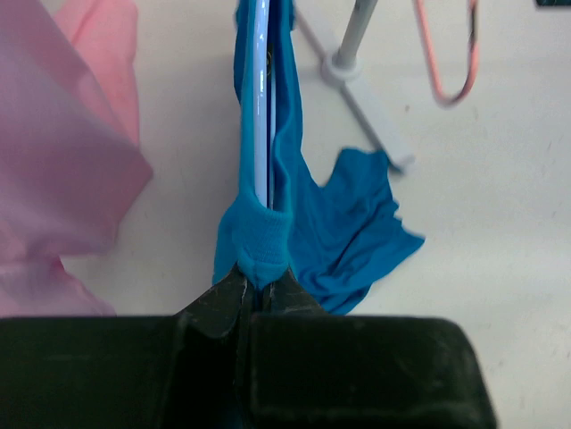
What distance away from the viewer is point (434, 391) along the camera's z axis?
0.100ft

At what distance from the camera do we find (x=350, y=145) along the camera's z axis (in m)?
0.505

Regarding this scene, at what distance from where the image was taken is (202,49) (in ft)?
1.691

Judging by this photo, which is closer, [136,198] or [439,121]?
[136,198]

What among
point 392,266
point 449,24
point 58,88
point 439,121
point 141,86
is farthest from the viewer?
point 449,24

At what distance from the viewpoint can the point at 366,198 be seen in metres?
0.468

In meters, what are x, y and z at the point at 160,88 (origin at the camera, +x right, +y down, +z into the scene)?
(-0.168, -0.183, 0.495)

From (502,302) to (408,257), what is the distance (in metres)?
0.145

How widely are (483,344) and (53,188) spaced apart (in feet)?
1.692

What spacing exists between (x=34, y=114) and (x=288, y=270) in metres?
0.212

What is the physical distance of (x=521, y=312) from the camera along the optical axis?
1.558 ft

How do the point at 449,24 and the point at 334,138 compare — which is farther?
the point at 449,24

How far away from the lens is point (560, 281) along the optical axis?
49.1 cm

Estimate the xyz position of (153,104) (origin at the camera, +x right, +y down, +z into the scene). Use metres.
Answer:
(-0.176, -0.159, 0.489)

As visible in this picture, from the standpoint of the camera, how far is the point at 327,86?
523 millimetres

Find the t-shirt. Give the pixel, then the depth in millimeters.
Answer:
(343, 223), 459 millimeters

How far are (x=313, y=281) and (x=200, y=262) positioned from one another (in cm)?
14.5

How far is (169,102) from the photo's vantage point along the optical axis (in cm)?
49.2
